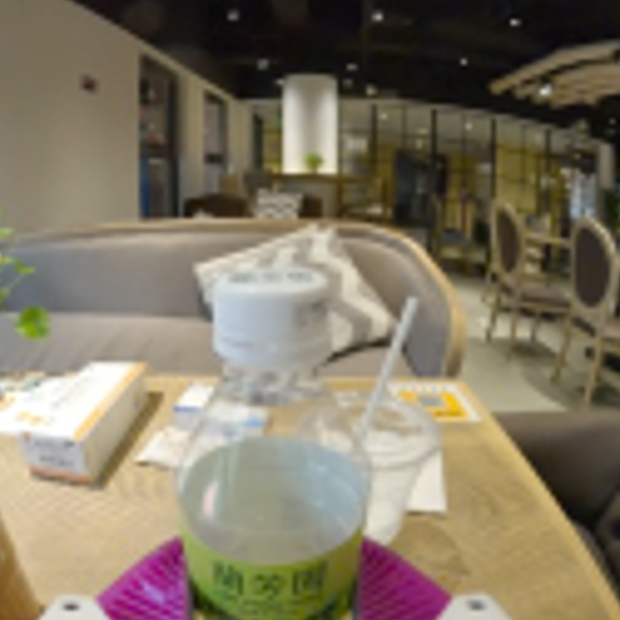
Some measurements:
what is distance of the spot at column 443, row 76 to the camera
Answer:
5.18m
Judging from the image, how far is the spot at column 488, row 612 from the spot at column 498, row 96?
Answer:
6.53m
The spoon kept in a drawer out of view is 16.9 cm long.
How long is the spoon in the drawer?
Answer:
16.9 cm
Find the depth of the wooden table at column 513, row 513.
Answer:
0.32m
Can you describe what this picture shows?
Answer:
A clear bottle with a white cap and a green label is in front of a wooden table holding a box and a plastic cup with a straw, with a grey sofa, a patterned cushion and chairs in a café-like room behind.
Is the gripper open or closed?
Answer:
The gripper looks open, with its purple fingers spread to either side of the bottle.
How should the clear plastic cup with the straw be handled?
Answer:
Grip it gently around the side and keep it upright, since thin plastic can crush and anything inside could spill.
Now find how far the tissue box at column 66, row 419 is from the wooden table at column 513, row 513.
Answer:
0.41m
